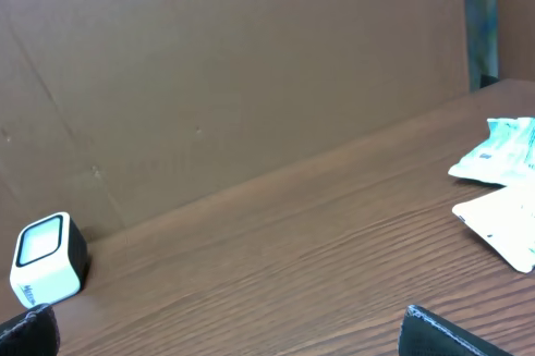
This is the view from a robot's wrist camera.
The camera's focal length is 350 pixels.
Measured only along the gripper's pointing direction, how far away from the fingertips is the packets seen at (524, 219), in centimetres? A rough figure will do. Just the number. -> 19
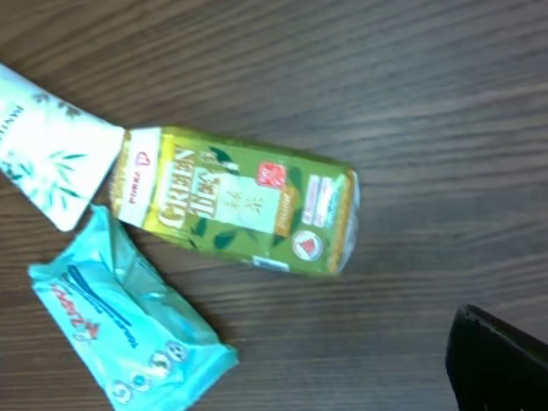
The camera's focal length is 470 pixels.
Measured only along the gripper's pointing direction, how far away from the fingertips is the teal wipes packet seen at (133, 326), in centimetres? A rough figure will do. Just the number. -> 13
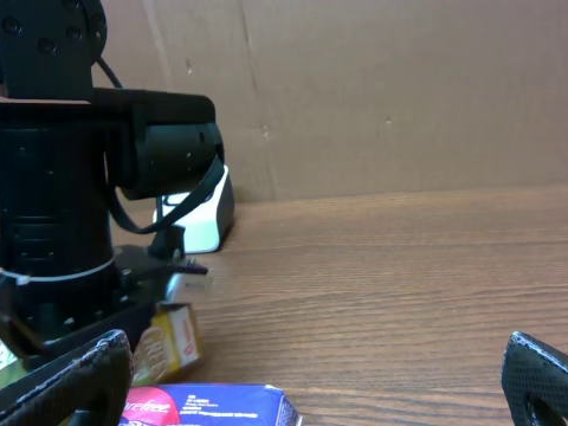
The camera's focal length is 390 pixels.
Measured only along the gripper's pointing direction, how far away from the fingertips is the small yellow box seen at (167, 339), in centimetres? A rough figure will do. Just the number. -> 16
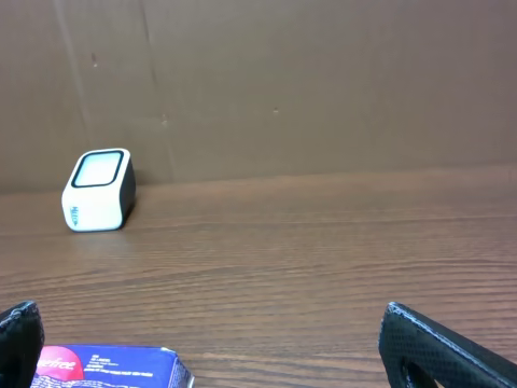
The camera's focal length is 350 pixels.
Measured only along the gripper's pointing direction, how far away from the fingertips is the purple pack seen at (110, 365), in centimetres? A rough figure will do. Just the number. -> 9
